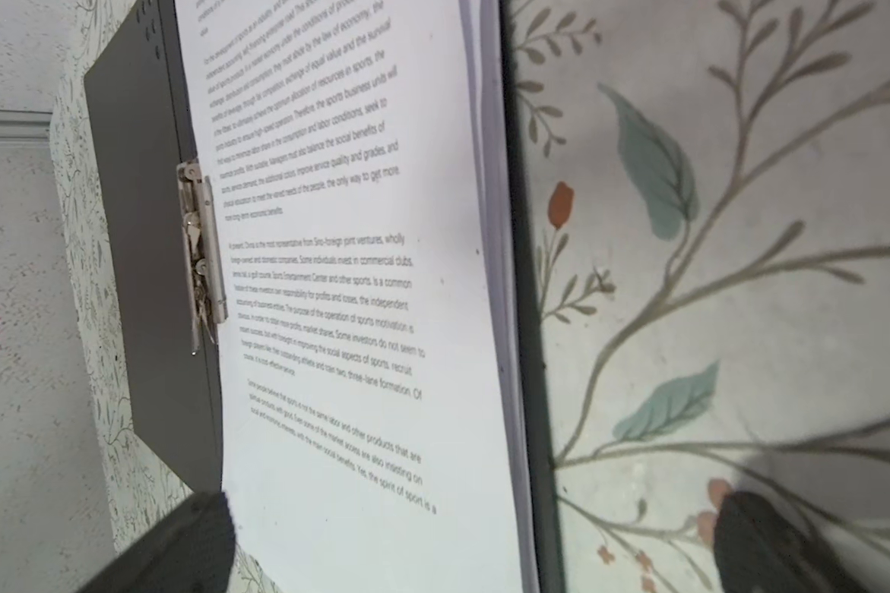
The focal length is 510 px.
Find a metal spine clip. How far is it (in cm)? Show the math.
Location: (195, 190)
Opposite edges: (194, 159), (210, 339)
Apparent size = √((210 − 194)² + (339 − 159)²) = 181 px
Real size ≈ 9.6 cm
Distance from the camera = focal length × real size / apparent size = 510 × 9.6 / 181 = 27.0 cm
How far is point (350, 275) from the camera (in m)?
0.18
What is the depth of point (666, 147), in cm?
9.9
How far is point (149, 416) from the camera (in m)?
0.43
